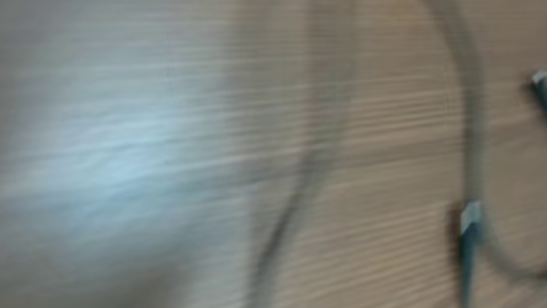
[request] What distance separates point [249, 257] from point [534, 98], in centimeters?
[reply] Best guess: 22.5 centimeters.
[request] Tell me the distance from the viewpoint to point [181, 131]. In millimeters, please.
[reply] The camera is 203 millimeters from point [181, 131].
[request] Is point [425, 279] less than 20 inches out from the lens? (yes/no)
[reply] yes
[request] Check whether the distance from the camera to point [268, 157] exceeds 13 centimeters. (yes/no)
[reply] yes
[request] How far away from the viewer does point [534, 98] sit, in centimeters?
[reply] 31.6 centimeters from the camera.
